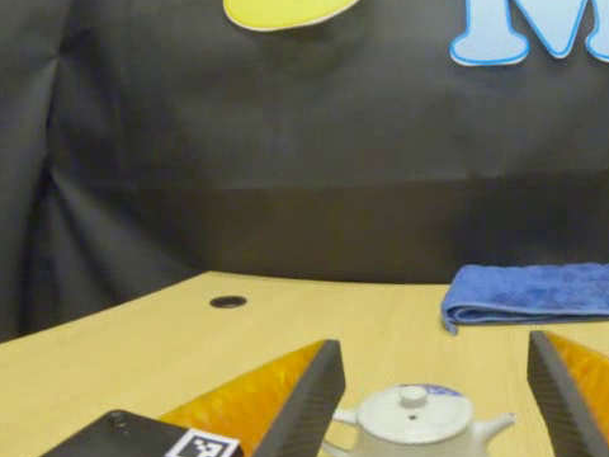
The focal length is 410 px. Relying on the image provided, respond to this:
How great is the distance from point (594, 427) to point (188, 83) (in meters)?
0.772

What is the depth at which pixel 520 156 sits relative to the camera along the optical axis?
1.670ft

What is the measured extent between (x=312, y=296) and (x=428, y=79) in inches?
16.48

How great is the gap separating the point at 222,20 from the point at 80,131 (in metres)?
0.438

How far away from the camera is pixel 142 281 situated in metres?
0.836

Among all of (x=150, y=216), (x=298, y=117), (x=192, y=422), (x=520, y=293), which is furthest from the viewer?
(x=150, y=216)

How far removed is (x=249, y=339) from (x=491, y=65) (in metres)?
0.544

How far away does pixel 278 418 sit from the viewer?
102 millimetres

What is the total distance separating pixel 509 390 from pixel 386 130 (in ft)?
1.440

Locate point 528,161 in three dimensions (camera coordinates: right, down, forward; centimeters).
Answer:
(31.7, -10.4, 50.6)

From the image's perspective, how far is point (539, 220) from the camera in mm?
525

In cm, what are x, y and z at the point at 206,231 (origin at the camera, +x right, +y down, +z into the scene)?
(-19.0, 1.1, 76.3)

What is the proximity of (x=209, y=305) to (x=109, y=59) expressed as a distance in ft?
2.058

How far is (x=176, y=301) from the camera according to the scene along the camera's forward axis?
64.4cm

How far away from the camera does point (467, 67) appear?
513mm

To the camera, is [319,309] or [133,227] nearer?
[319,309]

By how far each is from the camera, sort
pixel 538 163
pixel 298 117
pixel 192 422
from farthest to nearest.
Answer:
pixel 298 117 > pixel 538 163 > pixel 192 422

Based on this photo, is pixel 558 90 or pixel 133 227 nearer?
pixel 558 90

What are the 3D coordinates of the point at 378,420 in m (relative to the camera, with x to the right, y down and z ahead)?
(0.030, 0.117, 0.193)

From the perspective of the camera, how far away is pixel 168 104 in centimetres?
71.5

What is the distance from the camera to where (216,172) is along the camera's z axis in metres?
0.702

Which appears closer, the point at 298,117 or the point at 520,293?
the point at 520,293

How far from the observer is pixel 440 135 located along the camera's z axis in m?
0.548
